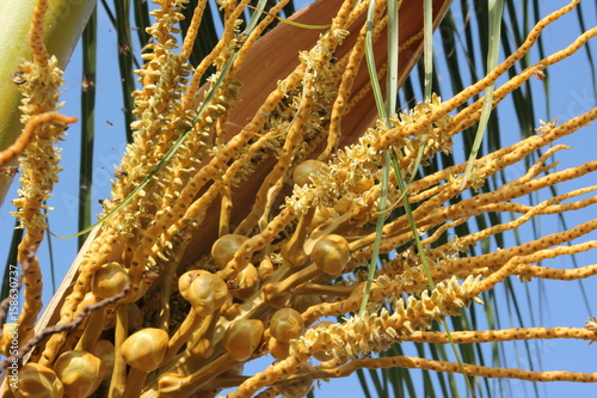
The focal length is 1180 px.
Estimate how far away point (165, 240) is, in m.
0.837
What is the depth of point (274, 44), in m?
0.926
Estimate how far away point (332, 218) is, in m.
0.867
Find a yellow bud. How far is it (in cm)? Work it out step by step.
Position in the image: (79, 373)
Opposite edges: (66, 351), (91, 393)
Size in the image = sqrt((91 - 66)^2 + (393 - 351)^2) = 49 px
Physical size ≈ 3.2 cm
Depth = focal length * physical size / size in the image = 1180 * 3.2 / 49 = 77.1 cm
